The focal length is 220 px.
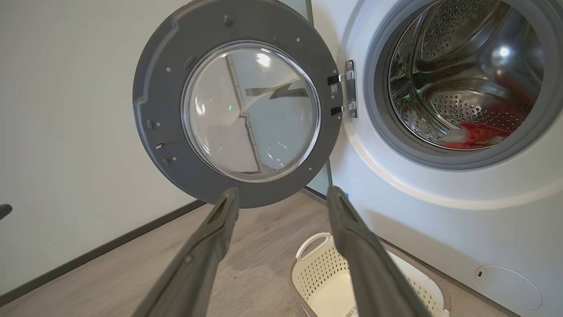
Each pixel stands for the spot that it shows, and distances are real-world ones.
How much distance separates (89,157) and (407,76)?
4.219 feet

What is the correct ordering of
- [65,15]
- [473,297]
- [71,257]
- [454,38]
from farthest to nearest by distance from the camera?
1. [71,257]
2. [65,15]
3. [454,38]
4. [473,297]

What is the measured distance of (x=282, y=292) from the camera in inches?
24.17

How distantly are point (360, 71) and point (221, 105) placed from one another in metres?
0.330

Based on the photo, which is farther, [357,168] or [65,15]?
[65,15]

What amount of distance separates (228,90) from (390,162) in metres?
0.431

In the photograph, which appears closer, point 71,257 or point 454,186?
point 454,186

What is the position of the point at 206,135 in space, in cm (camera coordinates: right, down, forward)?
(-15.9, -5.2, 45.3)

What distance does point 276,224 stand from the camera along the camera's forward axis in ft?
2.938

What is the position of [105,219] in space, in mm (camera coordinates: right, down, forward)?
(-830, 279, 983)

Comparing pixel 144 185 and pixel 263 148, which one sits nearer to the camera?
pixel 263 148

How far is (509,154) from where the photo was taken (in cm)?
34.0

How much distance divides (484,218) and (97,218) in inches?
54.37

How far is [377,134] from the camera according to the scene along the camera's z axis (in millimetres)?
543

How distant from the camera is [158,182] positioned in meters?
1.059

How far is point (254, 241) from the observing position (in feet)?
2.745

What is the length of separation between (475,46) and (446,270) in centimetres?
58.8

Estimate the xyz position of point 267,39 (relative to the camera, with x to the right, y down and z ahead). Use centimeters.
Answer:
(-2.7, -23.8, 41.9)

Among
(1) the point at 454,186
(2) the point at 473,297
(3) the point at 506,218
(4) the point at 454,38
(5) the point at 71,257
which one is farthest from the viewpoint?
(5) the point at 71,257

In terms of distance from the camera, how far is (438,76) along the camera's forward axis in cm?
64.3

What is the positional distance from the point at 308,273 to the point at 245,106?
446mm

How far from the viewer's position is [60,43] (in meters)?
0.754

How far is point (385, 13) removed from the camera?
0.395 metres
